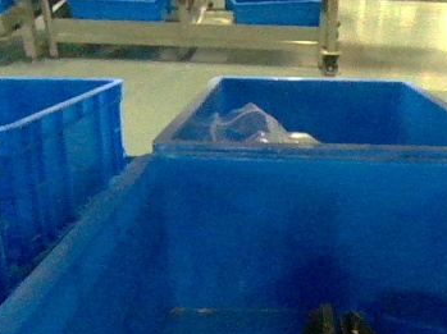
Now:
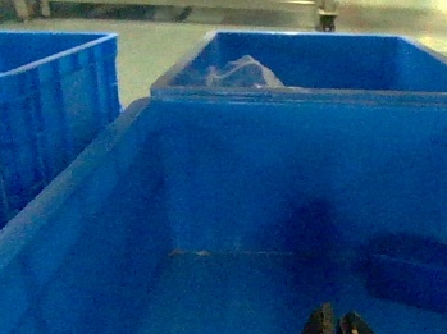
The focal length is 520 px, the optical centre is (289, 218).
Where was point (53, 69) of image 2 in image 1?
[56, 119]
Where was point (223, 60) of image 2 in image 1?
[227, 108]
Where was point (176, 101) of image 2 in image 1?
[178, 158]
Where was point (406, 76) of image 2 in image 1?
[411, 125]
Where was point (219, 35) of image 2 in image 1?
[223, 81]
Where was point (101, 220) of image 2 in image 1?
[98, 292]
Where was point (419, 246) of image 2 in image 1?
[428, 307]
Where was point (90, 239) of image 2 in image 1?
[85, 315]
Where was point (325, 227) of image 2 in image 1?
[331, 284]
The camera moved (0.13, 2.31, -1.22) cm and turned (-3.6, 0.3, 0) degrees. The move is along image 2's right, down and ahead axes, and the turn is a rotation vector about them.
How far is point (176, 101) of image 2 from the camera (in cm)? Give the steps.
Same point in image 1: (178, 158)
Lens distortion: small
With the camera's turn undone = (178, 158) rotated by (3.6, -0.3, 0) degrees = (174, 125)
Parallax in y = 125 − 101 = 24 px
Pixels from centre = 125 − 218 = -93 px
Depth = (focal length × move down − pixels from centre × move ahead) ÷ parallax = (520 × 2.31 − (-93) × (-1.22)) ÷ 24 = (1201.2 − 113.46) ÷ 24 = 1087.74 ÷ 24 = 45.3 cm
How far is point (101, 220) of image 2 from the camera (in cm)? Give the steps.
Same point in image 1: (98, 292)
Lens distortion: small
With the camera's turn undone = (98, 292) rotated by (3.6, -0.3, 0) degrees = (96, 259)
Parallax in y = 259 − 220 = 39 px
Pixels from centre = 259 − 218 = 41 px
Depth = (focal length × move down − pixels from centre × move ahead) ÷ parallax = (520 × 2.31 − 41 × (-1.22)) ÷ 39 = (1201.2 − (-50.02)) ÷ 39 = 1251.22 ÷ 39 = 32.1 cm
